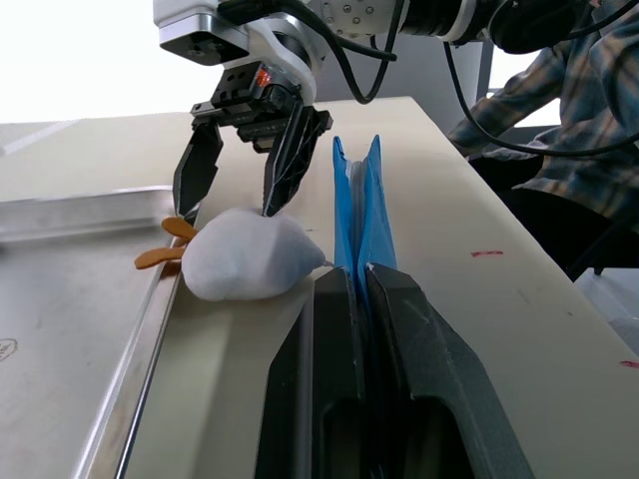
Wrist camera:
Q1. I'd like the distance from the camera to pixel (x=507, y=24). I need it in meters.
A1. Roughly 0.285 meters

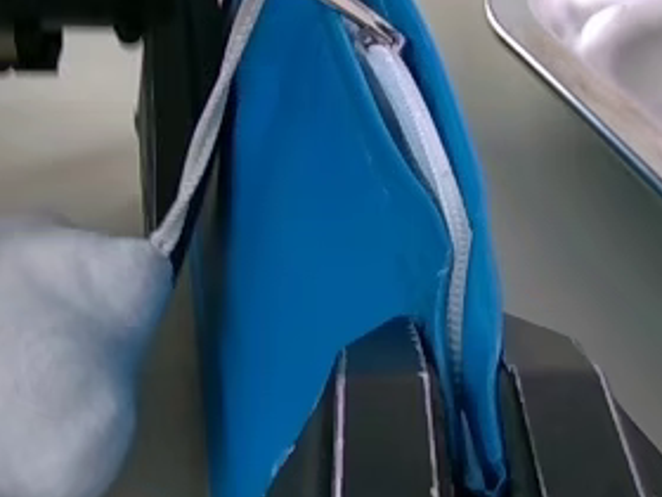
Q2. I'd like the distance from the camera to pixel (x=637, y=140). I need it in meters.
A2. Roughly 0.183 meters

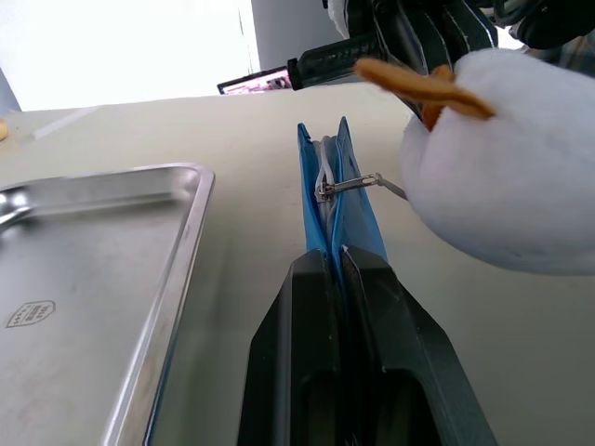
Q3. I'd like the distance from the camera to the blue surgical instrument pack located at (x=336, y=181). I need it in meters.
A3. Roughly 0.122 meters

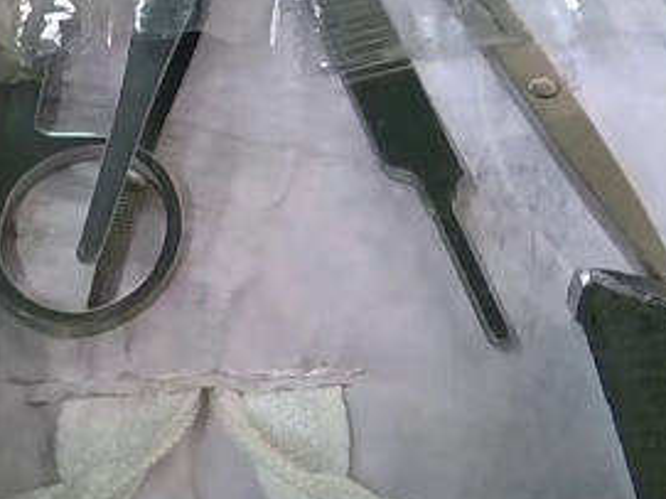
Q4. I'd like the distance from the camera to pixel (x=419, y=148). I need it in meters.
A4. Roughly 0.120 meters

